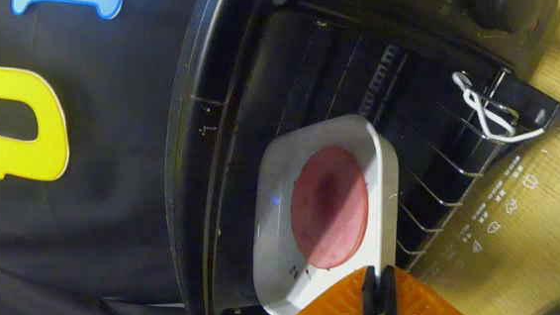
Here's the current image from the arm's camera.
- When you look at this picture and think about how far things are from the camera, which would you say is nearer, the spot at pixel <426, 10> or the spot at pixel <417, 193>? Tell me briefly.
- The spot at pixel <426, 10> is nearer the lens.
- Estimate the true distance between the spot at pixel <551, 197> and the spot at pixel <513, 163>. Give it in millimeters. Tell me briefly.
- Roughly 39 millimetres in a straight line.
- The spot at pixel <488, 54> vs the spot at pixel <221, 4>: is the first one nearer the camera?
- No
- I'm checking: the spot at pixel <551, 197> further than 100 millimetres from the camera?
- Yes
